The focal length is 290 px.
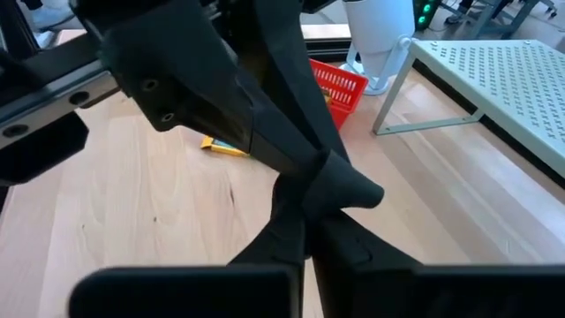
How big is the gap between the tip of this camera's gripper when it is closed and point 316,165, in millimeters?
22

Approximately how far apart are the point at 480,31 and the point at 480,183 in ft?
10.989

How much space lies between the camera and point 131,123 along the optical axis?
0.409m

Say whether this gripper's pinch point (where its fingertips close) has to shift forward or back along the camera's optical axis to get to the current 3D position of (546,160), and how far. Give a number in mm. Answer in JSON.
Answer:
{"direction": "forward", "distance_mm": 129}

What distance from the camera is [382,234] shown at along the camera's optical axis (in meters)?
0.335

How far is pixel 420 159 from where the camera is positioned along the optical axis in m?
0.435

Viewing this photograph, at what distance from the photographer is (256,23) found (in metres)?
0.093

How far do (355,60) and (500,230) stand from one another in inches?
15.60

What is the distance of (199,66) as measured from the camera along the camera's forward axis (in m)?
0.086

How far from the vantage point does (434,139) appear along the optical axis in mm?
474

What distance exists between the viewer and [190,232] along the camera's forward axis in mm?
305

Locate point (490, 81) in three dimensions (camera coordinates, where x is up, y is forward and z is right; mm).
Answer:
(83, 307, 226)

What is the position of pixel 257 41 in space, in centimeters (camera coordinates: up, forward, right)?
(4.0, 9.7, -0.8)

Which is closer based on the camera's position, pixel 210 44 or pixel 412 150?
pixel 210 44

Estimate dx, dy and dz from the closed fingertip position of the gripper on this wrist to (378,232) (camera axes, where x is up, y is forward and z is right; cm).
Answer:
(-6.9, 22.6, 10.3)

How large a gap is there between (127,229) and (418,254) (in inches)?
12.59

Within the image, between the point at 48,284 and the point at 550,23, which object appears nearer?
the point at 48,284

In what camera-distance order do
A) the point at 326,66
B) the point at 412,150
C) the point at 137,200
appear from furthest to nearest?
the point at 326,66, the point at 412,150, the point at 137,200

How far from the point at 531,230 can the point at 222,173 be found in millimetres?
407

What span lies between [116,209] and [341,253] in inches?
12.45

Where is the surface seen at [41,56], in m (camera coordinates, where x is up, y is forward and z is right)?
(0.033, 0.092, -0.078)

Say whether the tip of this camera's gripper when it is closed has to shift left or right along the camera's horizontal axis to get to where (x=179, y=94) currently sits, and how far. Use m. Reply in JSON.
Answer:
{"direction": "left", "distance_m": 0.049}

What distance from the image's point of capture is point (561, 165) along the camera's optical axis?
0.753 ft

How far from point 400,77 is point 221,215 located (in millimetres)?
294

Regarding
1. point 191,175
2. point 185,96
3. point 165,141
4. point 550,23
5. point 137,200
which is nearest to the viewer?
point 185,96

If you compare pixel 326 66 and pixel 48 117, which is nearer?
pixel 48 117

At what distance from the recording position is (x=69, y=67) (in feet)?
0.307
